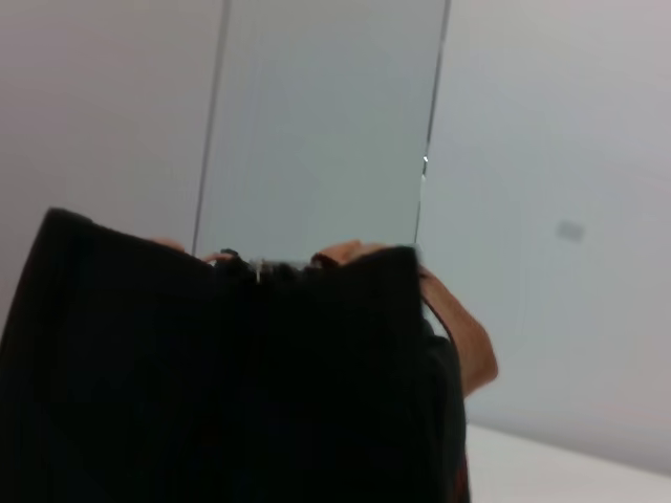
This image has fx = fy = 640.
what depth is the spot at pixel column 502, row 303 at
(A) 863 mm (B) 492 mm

A

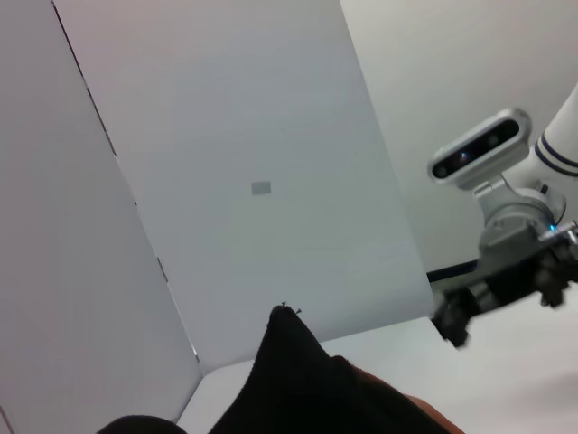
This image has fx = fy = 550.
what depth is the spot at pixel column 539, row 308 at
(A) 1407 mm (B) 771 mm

B

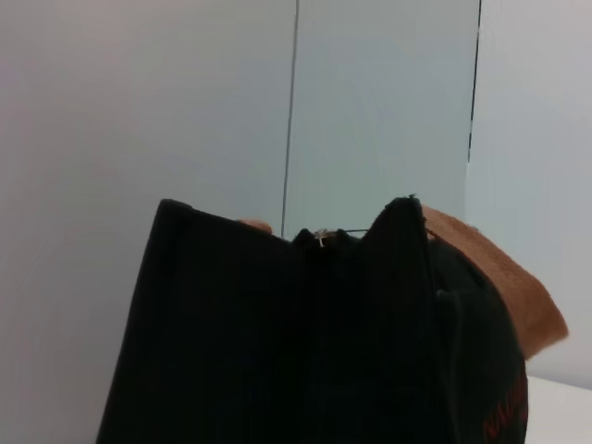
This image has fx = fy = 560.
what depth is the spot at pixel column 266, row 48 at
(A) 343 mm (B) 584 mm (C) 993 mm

B

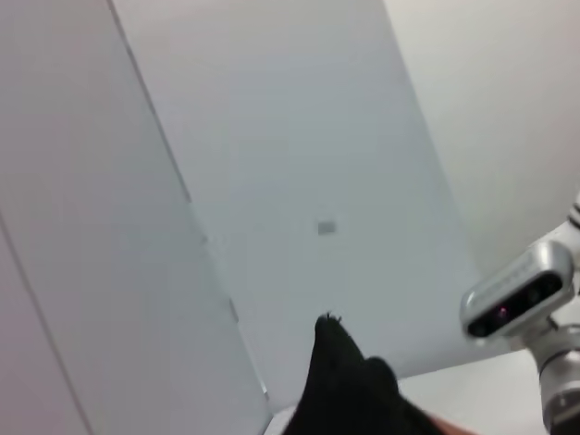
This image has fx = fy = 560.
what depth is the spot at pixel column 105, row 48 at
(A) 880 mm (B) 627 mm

A

